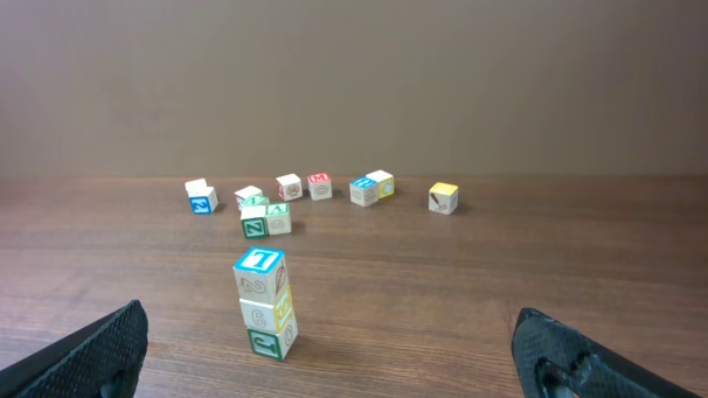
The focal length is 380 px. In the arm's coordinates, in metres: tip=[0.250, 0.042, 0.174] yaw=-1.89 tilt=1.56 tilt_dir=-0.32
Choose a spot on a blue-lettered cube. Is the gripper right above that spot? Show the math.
Blue-lettered cube: pixel (259, 269)
Where the gripper would land: below the picture
Error right in the picture ≈ -0.062 m
Error up in the picture ≈ 0.158 m
Picture right, in the arm's axes = (cos(yaw), sin(yaw)) = (cos(-1.89), sin(-1.89)) = (-0.314, -0.949)
Picture up, in the arm's axes = (-sin(yaw), cos(yaw)) = (0.949, -0.314)
Move = error right × picture right + error up × picture up = -0.062 × (-0.314, -0.949) + 0.158 × (0.949, -0.314) = (0.169, 0.009) m
Target = tip + move = (0.250, 0.042) + (0.169, 0.009) = (0.419, 0.051) m
Length of the move = √(0.169² + 0.009²) = 0.169 m
Lined up (within 0.02 m)? 0.169 ≥ 0.02, so no
